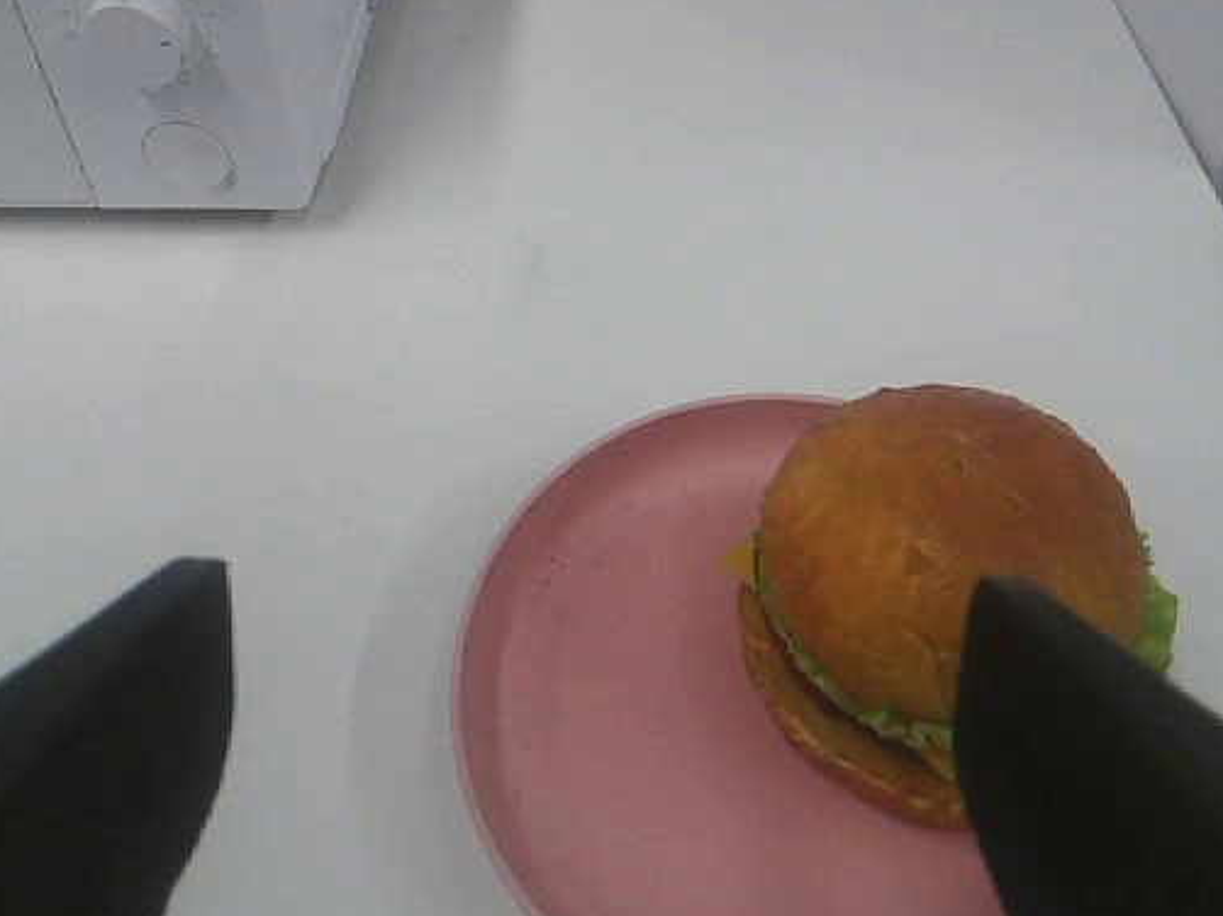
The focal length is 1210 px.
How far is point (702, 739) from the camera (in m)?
0.363
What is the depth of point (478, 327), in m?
0.499
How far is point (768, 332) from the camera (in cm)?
49.4
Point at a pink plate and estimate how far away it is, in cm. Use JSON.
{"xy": [634, 749], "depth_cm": 36.2}
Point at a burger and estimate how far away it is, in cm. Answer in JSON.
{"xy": [944, 585], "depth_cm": 29.4}
